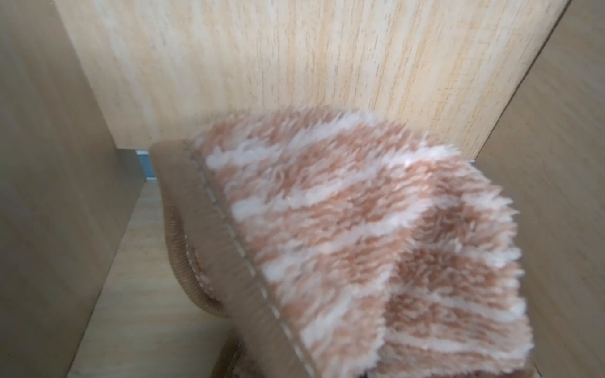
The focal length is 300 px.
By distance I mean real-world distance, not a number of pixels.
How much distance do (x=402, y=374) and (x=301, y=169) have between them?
5.2cm

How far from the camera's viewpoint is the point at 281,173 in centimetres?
6.9

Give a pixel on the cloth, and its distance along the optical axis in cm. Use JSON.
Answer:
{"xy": [361, 242], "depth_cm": 6.7}

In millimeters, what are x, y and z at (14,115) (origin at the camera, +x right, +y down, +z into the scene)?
(-80, -20, 97)

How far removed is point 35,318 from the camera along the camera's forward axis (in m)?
0.10

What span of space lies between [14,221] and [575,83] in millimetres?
210

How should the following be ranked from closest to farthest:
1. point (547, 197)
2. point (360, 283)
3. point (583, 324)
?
1. point (360, 283)
2. point (583, 324)
3. point (547, 197)

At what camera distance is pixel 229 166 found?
0.07 meters

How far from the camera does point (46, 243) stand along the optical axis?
0.11 meters

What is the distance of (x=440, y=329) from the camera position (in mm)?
71

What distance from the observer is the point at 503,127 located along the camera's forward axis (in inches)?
6.33

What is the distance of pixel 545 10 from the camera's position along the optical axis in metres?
0.12

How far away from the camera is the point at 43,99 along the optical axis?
0.354 feet

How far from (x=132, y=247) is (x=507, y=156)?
0.20 m

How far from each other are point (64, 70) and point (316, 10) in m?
0.09

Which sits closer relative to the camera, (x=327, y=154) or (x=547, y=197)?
(x=327, y=154)

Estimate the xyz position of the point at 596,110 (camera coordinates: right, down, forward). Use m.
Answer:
(0.123, -0.031, 0.110)

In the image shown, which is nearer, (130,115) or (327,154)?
(327,154)
